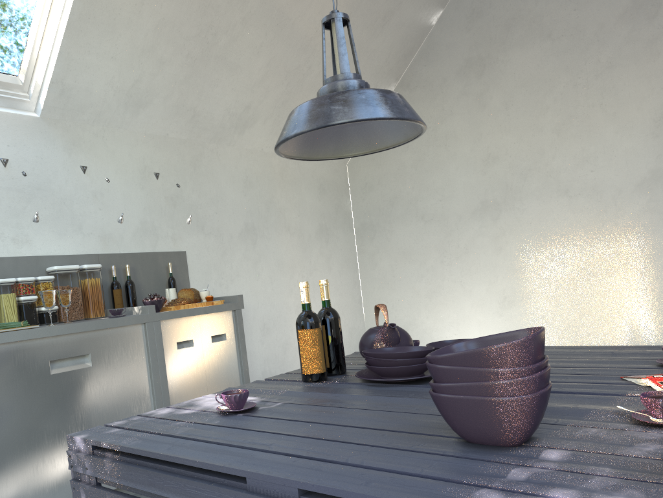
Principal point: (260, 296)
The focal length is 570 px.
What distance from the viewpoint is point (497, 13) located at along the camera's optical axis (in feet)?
16.3

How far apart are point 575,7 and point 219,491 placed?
16.8 feet

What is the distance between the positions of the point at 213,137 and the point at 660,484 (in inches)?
167

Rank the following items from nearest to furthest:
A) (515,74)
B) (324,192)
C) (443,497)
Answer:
(443,497)
(515,74)
(324,192)

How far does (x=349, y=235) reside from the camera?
6071mm

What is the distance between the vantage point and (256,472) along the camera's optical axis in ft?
3.48

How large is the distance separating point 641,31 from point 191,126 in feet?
11.5

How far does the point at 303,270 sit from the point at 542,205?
7.09 ft

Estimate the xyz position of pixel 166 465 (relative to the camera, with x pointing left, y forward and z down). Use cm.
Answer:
(22, 126, 37)

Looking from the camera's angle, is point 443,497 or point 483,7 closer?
point 443,497

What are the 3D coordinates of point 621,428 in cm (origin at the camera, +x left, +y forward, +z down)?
(-69, 108, 25)

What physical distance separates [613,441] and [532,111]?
15.0 ft

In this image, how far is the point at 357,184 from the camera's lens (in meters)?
6.07

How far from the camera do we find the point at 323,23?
1.60 meters

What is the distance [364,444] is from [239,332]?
2.82 meters

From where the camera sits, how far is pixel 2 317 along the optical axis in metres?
3.22

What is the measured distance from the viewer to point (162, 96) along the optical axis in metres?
4.06

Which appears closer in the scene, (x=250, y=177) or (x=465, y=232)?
(x=250, y=177)

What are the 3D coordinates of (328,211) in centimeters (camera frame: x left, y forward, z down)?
(-70, 582, -88)

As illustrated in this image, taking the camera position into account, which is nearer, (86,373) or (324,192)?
(86,373)

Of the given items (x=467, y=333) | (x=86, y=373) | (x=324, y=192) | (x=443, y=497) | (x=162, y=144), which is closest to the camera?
(x=443, y=497)

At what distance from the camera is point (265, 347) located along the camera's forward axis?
4973 millimetres

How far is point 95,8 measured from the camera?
3.33m
